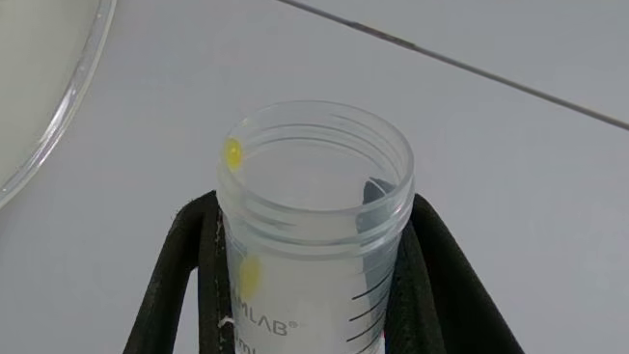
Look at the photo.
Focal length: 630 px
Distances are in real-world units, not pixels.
The direct distance between point (305, 313) and point (486, 187) works out to 0.281 m.
The camera depth at point (305, 313) is 0.151 m.
As the crow flies, point (123, 7) to point (226, 36) is 0.070 m.
Of point (396, 76) and point (259, 255), the lower depth value goes to point (259, 255).
Measured in 3D, the distance from point (396, 76) to point (76, 156) is 0.211 m.
